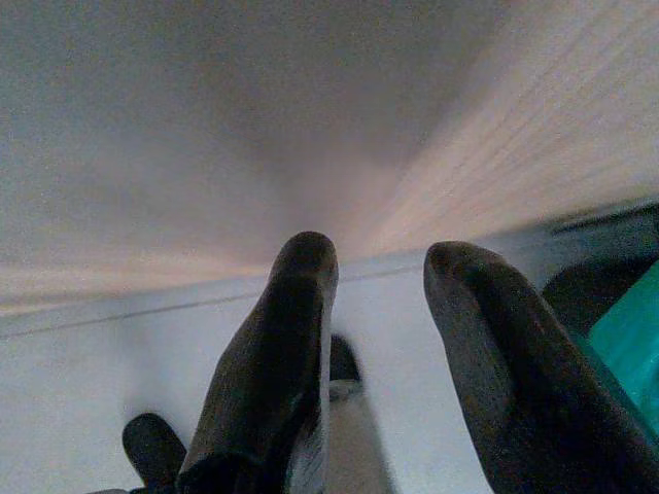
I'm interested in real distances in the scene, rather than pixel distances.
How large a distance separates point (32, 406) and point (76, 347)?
0.354ft

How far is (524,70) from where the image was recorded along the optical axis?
0.071m

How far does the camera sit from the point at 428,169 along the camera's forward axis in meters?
0.124

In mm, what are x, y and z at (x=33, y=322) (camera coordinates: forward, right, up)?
(614, -451, -123)

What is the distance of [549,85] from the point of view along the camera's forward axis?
7.8 centimetres

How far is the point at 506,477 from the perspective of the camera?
0.213 feet

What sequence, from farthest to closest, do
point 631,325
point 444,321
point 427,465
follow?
point 427,465 > point 631,325 > point 444,321

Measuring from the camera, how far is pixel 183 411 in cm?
60.7

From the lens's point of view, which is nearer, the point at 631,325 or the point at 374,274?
the point at 631,325

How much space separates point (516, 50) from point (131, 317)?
0.659 m

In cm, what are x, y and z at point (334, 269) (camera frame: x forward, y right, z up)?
(9.3, 0.1, -0.6)

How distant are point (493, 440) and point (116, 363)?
2.178 feet

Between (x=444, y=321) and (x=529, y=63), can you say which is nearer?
(x=529, y=63)

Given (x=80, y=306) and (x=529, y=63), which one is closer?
(x=529, y=63)

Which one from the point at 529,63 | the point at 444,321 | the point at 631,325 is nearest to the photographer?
the point at 529,63

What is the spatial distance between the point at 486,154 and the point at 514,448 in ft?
0.264

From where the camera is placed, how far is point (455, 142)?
103 millimetres

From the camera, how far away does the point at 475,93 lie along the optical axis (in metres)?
0.076

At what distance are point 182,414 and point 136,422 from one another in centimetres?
7.1

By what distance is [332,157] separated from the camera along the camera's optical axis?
0.101 metres

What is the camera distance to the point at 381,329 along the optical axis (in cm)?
60.7

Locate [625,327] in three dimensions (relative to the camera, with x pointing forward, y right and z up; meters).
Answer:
(0.366, 0.263, -0.078)

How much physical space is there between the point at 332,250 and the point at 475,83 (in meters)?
0.045
